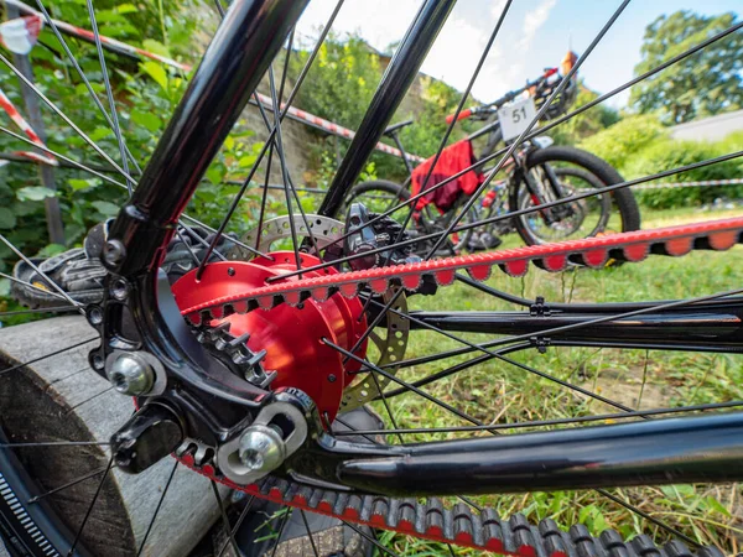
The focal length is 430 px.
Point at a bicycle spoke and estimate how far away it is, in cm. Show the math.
Position in the image: (512, 362)
Edges: (373, 302), (630, 409)
Size in the image = sqrt((630 - 373)**2 + (409 - 302)**2) = 278 px
Real size ~ 17.5 cm
Distance = focal length * real size / size in the image = 430 * 17.5 / 278 = 27.1 cm
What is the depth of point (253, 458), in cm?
20.8
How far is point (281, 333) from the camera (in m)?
0.289
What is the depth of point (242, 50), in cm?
19.7
